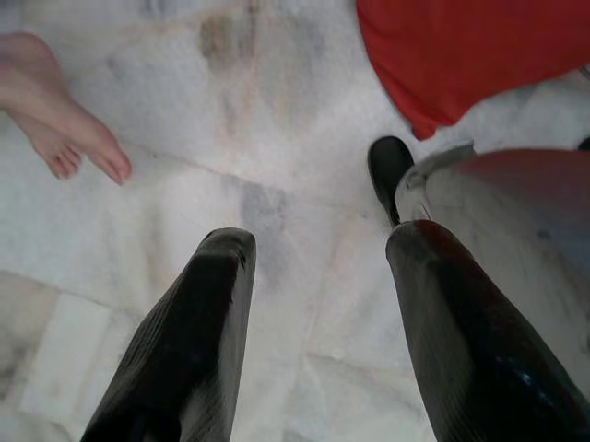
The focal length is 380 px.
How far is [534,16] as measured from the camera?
34.9cm

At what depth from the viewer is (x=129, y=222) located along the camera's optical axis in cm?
68.1

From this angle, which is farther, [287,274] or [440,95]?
[287,274]

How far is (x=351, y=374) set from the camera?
0.686 m

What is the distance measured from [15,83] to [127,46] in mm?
202

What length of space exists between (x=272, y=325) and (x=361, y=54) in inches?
19.07

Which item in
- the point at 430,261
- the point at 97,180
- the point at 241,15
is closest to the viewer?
the point at 430,261

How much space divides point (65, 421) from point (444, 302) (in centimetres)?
100.2

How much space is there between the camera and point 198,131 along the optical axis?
2.067 ft

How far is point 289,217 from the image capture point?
0.642m

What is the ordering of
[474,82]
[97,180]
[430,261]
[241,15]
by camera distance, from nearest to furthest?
1. [430,261]
2. [474,82]
3. [241,15]
4. [97,180]

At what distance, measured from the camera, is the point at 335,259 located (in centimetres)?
64.6

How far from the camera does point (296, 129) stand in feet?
2.001

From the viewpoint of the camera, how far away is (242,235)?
0.313 ft

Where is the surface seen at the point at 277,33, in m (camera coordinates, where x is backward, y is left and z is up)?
(-0.583, 0.032, 0.296)

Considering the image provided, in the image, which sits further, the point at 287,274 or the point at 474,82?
the point at 287,274

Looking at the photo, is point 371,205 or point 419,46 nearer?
point 419,46

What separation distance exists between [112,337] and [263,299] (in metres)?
0.322

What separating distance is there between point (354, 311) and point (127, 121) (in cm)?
51.6

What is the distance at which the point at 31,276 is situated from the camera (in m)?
0.734

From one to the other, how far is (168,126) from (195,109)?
2.29 inches

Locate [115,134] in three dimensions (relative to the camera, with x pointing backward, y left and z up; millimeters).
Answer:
(-649, 318, 152)

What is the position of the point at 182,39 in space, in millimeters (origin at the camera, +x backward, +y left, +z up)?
(-603, 186, 297)
